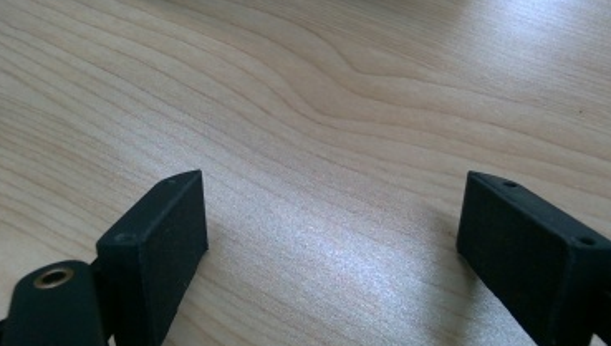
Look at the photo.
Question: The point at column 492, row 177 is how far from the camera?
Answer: 0.099 meters

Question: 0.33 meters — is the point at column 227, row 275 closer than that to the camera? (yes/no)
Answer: yes

